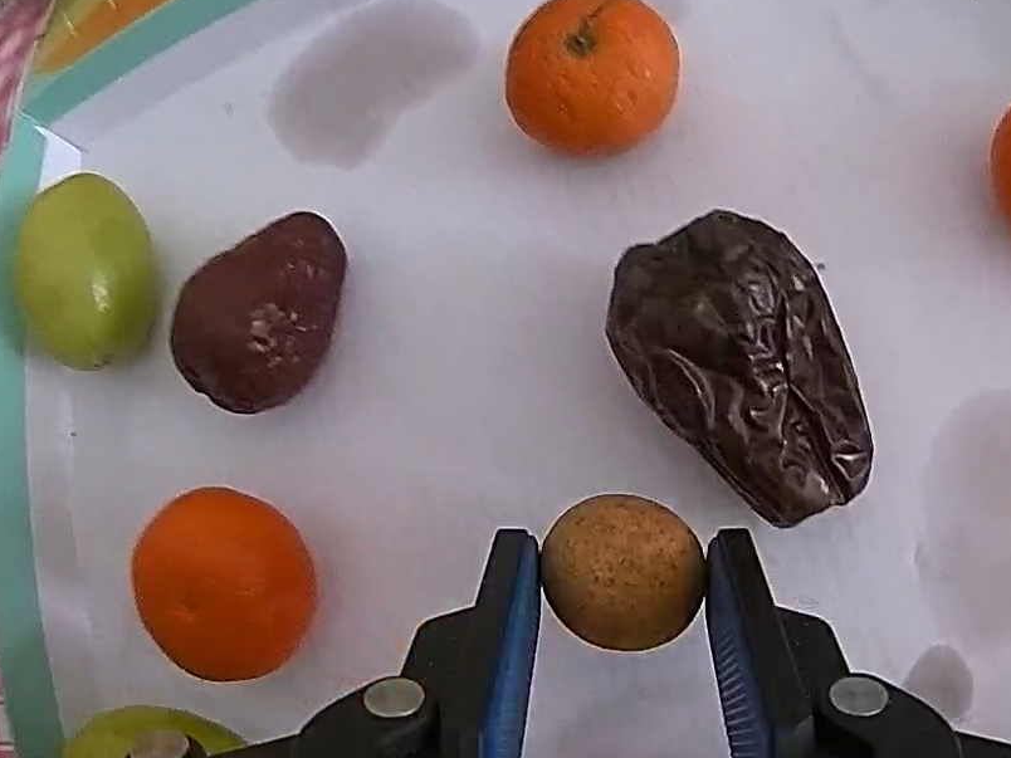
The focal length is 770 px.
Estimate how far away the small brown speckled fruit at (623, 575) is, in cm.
12.1
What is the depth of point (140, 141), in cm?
19.7
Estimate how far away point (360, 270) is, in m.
0.17
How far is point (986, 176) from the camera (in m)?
0.15
